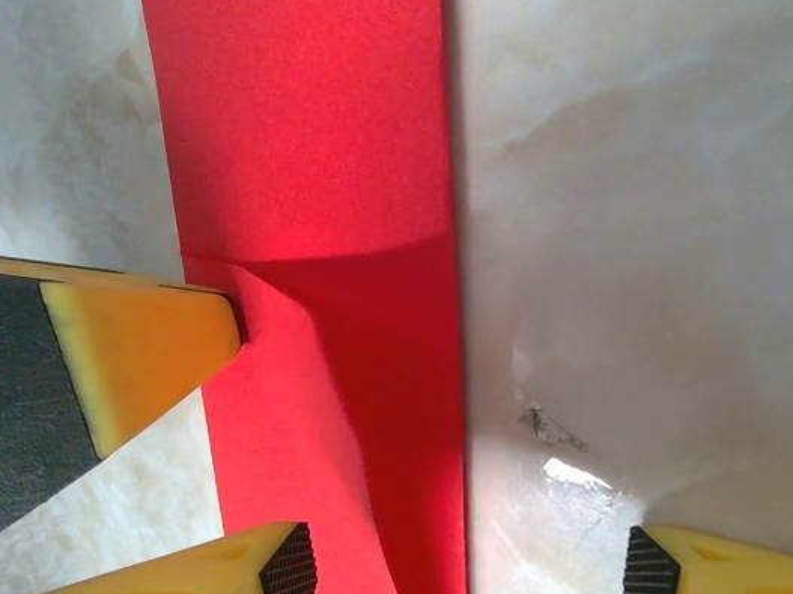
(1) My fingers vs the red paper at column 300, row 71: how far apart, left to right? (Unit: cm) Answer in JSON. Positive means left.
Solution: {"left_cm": 3.3}
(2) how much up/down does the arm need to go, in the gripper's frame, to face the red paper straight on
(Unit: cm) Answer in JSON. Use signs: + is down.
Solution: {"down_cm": -6.7}
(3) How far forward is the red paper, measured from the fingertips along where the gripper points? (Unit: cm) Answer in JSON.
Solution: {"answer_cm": 5.6}
